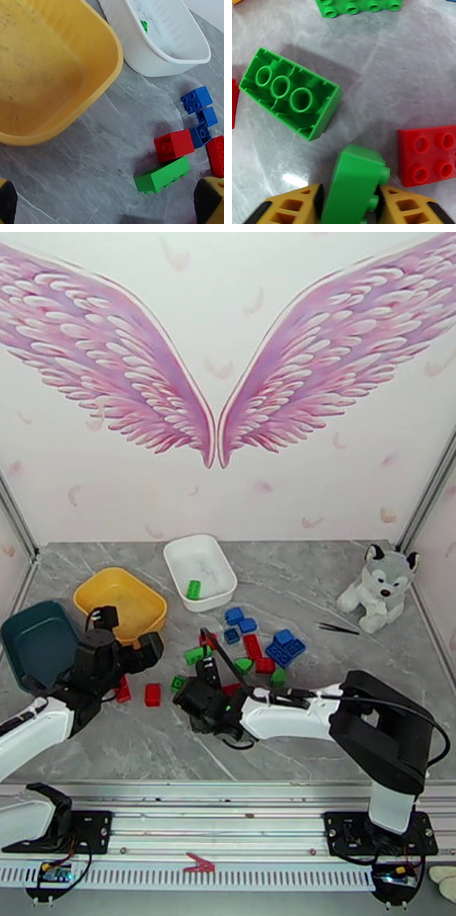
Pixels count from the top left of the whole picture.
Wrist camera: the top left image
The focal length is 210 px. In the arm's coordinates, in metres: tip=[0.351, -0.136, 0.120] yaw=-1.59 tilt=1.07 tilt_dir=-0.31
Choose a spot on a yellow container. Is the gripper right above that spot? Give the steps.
Yellow container: pixel (104, 40)
Spot straight below the gripper: (52, 193)
Offset right in the picture ≈ 0.027 m
Offset up in the picture ≈ 0.152 m
Picture right, in the arm's axes = (cos(yaw), sin(yaw)) = (cos(-1.59), sin(-1.59)) = (-0.019, -1.000)
Picture up, in the arm's axes = (-sin(yaw), cos(yaw)) = (1.000, -0.019)
Move = offset right · picture right + offset up · picture up = 0.027 · (-0.019, -1.000) + 0.152 · (1.000, -0.019) = (0.151, -0.030) m
Goal = tip + move = (0.351, -0.136) + (0.151, -0.030) = (0.502, -0.166) m
Distance to move = √(0.151² + (-0.030)²) = 0.154 m
Lined up (within 0.02 m)? 0.154 ≥ 0.02, so no
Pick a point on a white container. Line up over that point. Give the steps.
White container: pixel (193, 40)
Spot straight below the gripper: (52, 193)
Offset right in the picture ≈ 0.209 m
Offset up in the picture ≈ 0.245 m
Picture right, in the arm's axes = (cos(yaw), sin(yaw)) = (cos(-1.59), sin(-1.59)) = (-0.019, -1.000)
Picture up, in the arm's axes = (-sin(yaw), cos(yaw)) = (1.000, -0.019)
Move = offset right · picture right + offset up · picture up = 0.209 · (-0.019, -1.000) + 0.245 · (1.000, -0.019) = (0.241, -0.214) m
Goal = tip + move = (0.351, -0.136) + (0.241, -0.214) = (0.592, -0.350) m
Distance to move = √(0.241² + (-0.214)²) = 0.322 m
Already lined up (within 0.02 m)? 0.322 ≥ 0.02, so no
